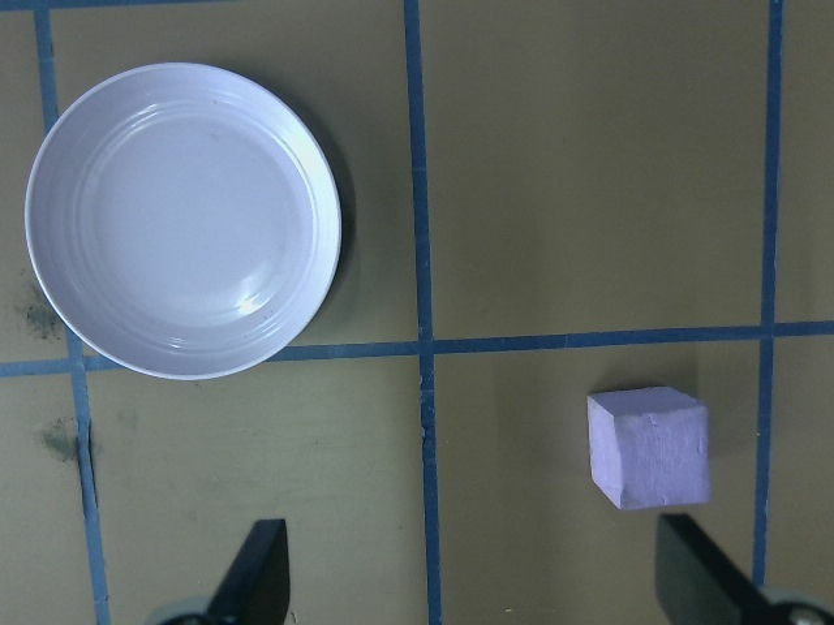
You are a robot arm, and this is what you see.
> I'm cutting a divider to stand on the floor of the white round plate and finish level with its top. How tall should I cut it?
22 millimetres.
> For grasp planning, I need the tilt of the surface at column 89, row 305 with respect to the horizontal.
40°.
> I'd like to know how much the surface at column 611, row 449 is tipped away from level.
86°.
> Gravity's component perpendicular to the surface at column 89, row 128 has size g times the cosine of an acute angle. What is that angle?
38°.
